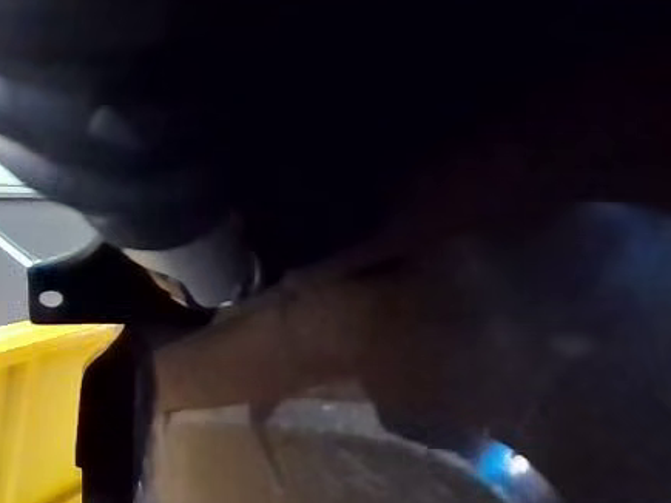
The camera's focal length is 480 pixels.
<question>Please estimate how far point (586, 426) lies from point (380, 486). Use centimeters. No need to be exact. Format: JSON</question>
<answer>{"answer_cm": 5}</answer>
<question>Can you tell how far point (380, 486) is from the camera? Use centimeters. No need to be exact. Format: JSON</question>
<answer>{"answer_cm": 11}</answer>
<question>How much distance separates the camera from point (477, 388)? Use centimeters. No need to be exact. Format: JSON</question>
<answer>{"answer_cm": 11}</answer>
